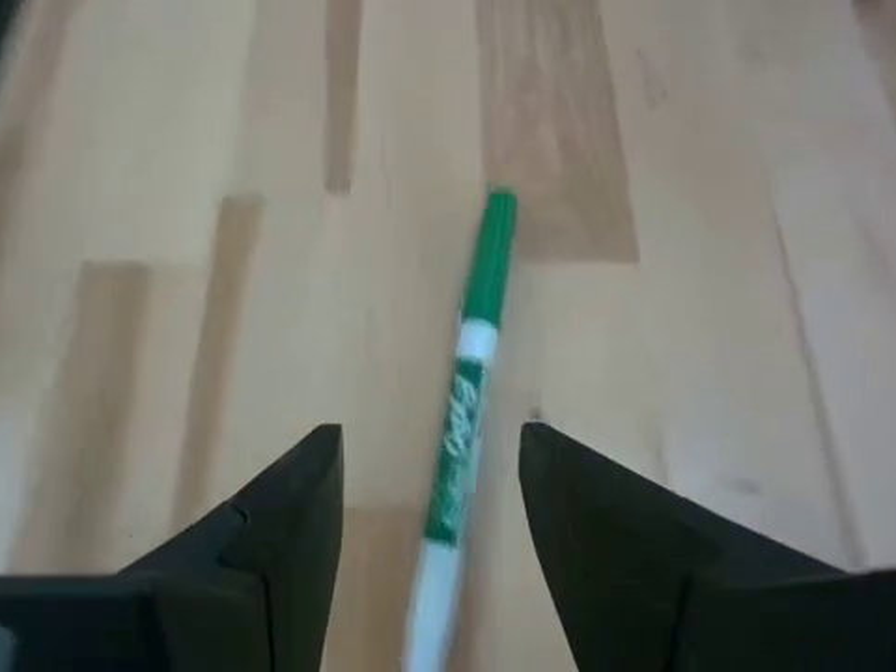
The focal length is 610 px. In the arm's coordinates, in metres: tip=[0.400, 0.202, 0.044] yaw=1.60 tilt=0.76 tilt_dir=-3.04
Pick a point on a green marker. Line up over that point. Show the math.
Green marker: at (462, 434)
Going straight down, the gripper lands at: (428, 491)
Error right in the image ≈ 0.009 m
Error up in the image ≈ 0.015 m
Image right, in the arm's axes = (cos(yaw), sin(yaw)) = (cos(1.60), sin(1.60)) = (-0.029, 1.000)
Image up, in the arm's axes = (-sin(yaw), cos(yaw)) = (-1.000, -0.029)
Move = error right · image right + error up · image up = 0.009 · (-0.029, 1.000) + 0.015 · (-1.000, -0.029) = (-0.015, 0.009) m
New position = tip + move = (0.400, 0.202) + (-0.015, 0.009) = (0.385, 0.211) m
Length of the move = √((-0.015)² + 0.009²) = 0.017 m
Lined up before the move (within 0.02 m)? 0.017 < 0.02, so yes
